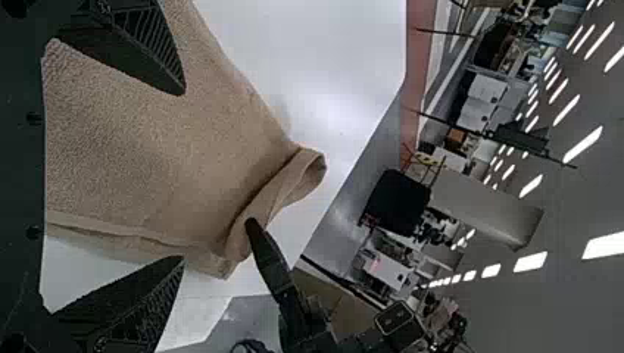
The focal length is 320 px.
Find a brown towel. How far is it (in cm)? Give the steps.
Location: (172, 165)
Edge pixels: (51, 233), (240, 73)
Apparent span = sqrt((240 - 51)^2 + (233 - 73)^2) = 248 px
Real span ≈ 18.8 cm
Depth = focal length * real span / apparent span = 320 * 18.8 / 248 = 24.3 cm
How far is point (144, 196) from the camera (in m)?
0.258
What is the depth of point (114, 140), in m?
0.214
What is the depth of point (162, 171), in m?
0.261
